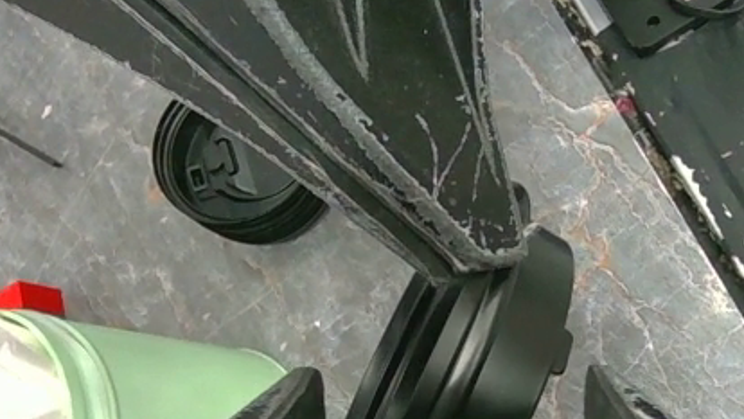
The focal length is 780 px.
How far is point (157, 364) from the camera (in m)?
0.332
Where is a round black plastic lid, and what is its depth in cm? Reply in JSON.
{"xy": [223, 186], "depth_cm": 41.0}
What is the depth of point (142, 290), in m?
0.475
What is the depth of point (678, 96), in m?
0.373
